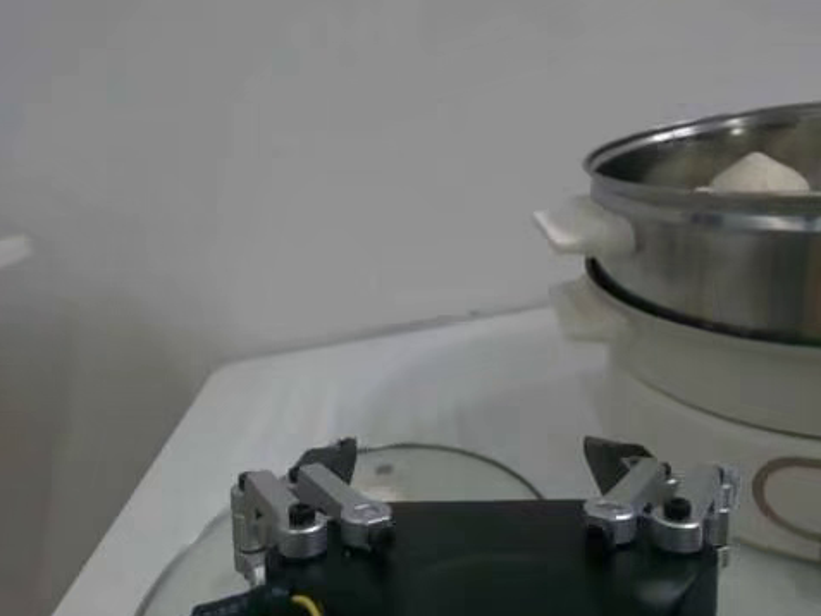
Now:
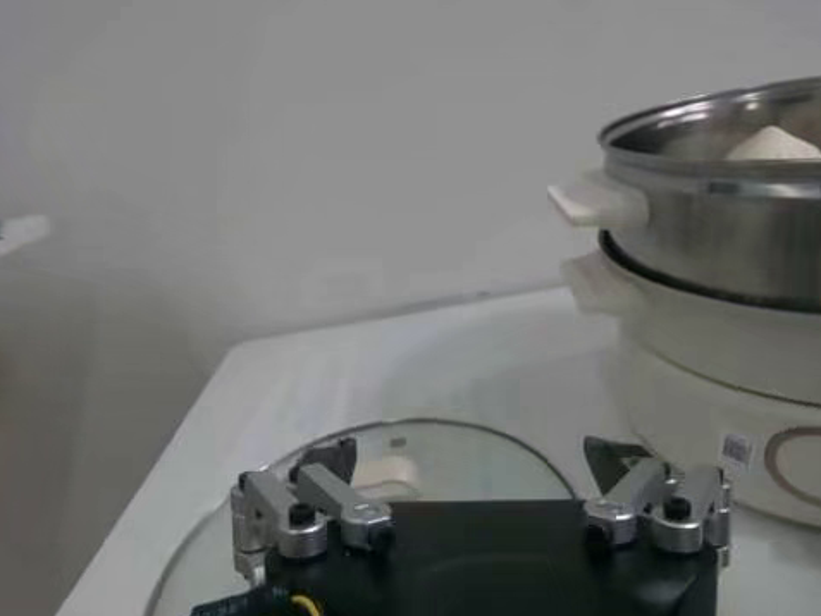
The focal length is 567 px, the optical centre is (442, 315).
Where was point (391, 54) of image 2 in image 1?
[379, 76]
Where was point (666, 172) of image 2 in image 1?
[651, 202]
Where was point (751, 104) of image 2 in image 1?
[736, 129]
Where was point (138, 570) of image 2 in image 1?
[113, 604]
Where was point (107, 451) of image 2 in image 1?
[88, 474]
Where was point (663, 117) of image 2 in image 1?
[650, 142]
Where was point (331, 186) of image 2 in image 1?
[318, 207]
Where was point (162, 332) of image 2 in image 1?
[146, 353]
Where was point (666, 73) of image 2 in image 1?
[653, 96]
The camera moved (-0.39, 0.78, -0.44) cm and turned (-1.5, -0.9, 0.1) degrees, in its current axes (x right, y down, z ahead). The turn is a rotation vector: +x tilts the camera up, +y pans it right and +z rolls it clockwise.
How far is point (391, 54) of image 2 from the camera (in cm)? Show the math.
In image 1: (379, 76)
Lens distortion: small
Without the rotation = (379, 76) rotated by (1.5, 0.9, -0.1) degrees = (387, 59)
Disparity in y = 59 - 54 = 5 px, too small to triangulate
Estimated depth ~ 60.6 cm
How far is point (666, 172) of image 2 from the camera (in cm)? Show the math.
In image 1: (651, 202)
Lens distortion: small
Without the rotation = (651, 202) rotated by (1.5, 0.9, -0.1) degrees = (662, 185)
Disparity in y = 185 - 172 = 13 px
Pixels from centre = 185 - 315 = -130 px
Depth = (focal length * move down - pixels from centre * move ahead) / disparity = (567 * 0.78 - (-130) * (-0.44)) / 13 = (442.26 - 57.2) / 13 = 385.06 / 13 = 29.6 cm
